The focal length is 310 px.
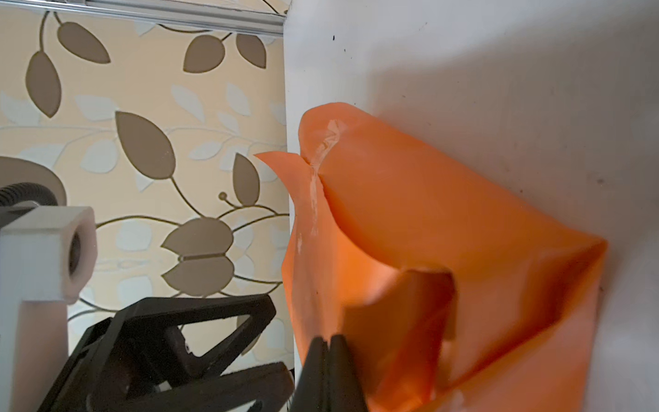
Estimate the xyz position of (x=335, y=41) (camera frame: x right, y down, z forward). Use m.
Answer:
(0.008, -0.175, 0.335)

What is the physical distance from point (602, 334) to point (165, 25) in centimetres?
78.1

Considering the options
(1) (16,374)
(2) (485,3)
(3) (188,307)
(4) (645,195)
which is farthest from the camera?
(3) (188,307)

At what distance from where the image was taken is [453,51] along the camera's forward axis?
0.16 meters

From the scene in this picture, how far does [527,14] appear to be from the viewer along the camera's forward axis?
0.396 ft

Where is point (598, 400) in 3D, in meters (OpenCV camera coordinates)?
(0.095, 0.064, 0.116)

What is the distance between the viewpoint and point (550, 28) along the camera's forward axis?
113 mm

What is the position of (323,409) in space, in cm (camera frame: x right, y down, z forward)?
(-0.1, 4.0, 6.9)

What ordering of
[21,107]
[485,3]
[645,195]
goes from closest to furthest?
[645,195]
[485,3]
[21,107]

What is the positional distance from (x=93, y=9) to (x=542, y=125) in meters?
0.77

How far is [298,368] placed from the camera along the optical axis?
396 millimetres

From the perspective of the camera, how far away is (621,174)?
0.10m

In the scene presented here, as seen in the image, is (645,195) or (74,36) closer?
(645,195)

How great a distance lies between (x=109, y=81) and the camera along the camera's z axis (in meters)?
0.60

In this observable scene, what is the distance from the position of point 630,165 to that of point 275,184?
0.65m

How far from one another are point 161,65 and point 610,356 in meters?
0.75

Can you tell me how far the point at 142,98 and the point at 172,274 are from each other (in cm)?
34.4

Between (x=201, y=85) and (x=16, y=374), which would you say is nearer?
(x=16, y=374)

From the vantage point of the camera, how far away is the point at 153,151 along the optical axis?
24.70 inches

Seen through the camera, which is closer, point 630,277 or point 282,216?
point 630,277

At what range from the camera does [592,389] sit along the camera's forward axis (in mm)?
117

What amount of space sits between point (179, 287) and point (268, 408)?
0.67 metres

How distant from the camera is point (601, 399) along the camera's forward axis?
11.5 cm
